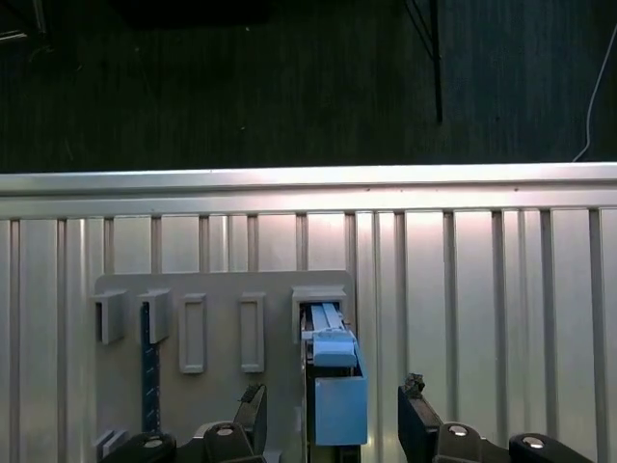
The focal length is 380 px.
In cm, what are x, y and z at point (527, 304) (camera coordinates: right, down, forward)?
(17.8, 5.6, 30.6)

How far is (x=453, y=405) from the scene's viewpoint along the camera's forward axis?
1.003 feet

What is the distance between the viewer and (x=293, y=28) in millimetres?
1122

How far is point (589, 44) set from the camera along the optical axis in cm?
115.8

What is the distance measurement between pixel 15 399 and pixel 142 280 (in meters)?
0.144

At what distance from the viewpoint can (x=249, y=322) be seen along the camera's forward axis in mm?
293

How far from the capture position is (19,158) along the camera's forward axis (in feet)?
3.671

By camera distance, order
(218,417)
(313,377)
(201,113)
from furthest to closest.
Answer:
(201,113) > (218,417) > (313,377)

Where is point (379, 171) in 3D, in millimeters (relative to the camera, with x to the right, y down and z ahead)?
(57, -52, 309)

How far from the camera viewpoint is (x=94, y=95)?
3.658ft

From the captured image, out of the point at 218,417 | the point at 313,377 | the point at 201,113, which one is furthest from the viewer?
the point at 201,113

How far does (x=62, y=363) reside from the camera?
12.04 inches

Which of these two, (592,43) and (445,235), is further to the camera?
(592,43)

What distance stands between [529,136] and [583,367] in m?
1.028

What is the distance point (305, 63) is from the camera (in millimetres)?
1120

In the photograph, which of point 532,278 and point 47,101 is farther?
point 47,101

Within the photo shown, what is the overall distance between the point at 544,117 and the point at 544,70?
144 millimetres

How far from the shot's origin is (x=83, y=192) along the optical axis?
31.0cm

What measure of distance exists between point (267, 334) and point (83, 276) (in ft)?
0.519

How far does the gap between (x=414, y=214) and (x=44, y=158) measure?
1.204 m

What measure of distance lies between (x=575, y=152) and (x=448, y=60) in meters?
0.473

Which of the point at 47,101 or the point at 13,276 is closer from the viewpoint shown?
the point at 13,276

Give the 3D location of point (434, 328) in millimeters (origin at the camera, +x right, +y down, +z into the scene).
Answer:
(101, 75, 307)
